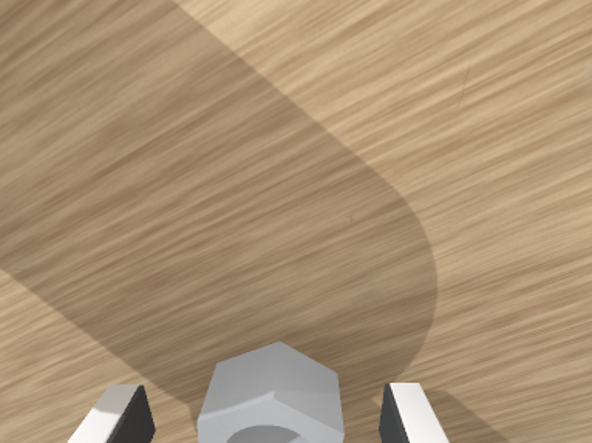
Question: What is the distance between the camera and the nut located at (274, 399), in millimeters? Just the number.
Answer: 74

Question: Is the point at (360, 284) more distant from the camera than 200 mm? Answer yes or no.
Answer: No

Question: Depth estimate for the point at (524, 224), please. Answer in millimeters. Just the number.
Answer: 78

